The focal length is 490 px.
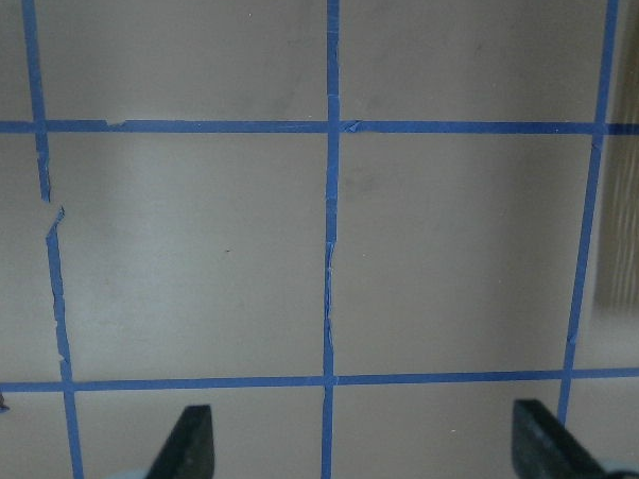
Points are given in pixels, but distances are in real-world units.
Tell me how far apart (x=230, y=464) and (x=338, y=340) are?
0.166m

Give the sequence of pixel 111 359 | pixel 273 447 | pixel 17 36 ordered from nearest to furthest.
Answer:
pixel 17 36 < pixel 111 359 < pixel 273 447

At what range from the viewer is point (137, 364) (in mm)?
456

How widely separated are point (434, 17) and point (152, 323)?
35.9 centimetres

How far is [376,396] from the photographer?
1.579ft

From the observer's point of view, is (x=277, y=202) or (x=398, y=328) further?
(x=398, y=328)

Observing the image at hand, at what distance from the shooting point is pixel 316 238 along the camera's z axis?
1.445ft

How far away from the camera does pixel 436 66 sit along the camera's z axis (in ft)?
1.349

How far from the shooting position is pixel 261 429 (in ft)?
1.577

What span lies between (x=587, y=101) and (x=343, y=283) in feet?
0.873

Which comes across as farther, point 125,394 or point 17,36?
point 125,394

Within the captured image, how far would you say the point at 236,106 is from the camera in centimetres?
41.0

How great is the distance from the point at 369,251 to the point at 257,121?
0.494 feet

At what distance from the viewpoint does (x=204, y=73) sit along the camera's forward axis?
0.402 meters

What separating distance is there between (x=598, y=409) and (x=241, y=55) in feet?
1.588

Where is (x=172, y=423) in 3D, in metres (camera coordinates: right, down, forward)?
(-0.140, 0.175, 0.472)

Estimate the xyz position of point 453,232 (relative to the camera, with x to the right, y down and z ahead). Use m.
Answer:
(0.122, -0.007, 0.446)

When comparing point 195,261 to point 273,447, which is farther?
point 273,447

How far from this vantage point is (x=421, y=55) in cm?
40.9

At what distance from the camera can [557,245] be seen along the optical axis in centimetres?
45.5

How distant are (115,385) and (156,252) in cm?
13.5

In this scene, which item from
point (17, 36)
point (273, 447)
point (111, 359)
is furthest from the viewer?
point (273, 447)

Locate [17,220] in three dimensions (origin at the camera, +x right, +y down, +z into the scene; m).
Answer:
(-0.257, -0.016, 0.419)
